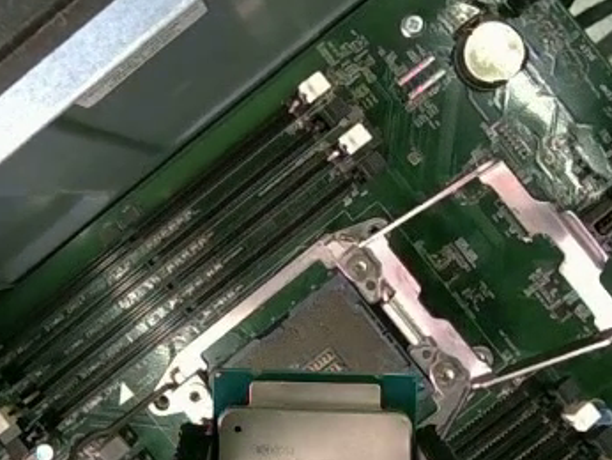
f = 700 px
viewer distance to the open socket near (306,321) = 23.9 centimeters
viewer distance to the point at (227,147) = 23.8 centimeters
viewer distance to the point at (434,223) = 24.1 centimeters
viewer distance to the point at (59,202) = 20.7 centimeters
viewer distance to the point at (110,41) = 8.8 centimeters
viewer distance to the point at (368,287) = 23.8 centimeters
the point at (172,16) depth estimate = 8.8 centimeters
